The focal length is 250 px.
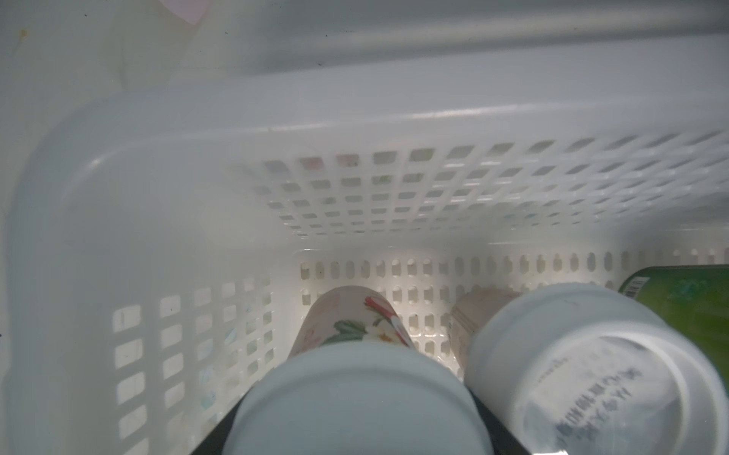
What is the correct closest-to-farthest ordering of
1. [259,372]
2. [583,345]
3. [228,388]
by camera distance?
1. [583,345]
2. [228,388]
3. [259,372]

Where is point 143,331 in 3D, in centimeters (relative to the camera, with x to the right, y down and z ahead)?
(-7.0, 2.7, 8.3)

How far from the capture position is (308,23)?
0.528 feet

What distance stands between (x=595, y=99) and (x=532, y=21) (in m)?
0.146

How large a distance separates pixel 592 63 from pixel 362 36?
0.457 feet

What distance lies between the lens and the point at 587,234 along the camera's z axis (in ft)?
0.506

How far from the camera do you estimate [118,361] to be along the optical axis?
0.078 metres

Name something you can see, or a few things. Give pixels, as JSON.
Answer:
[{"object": "yogurt", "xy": [355, 397]}]

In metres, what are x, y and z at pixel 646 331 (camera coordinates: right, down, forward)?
(0.091, 0.026, 0.080)

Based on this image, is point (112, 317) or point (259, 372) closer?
point (112, 317)

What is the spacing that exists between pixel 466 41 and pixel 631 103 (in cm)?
13.2

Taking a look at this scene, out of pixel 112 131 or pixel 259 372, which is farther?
pixel 259 372

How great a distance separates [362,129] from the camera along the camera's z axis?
0.203ft

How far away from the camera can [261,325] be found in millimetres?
147

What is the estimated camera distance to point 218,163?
0.225ft

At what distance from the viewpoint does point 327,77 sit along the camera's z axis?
63mm

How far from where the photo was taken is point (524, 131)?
0.208ft
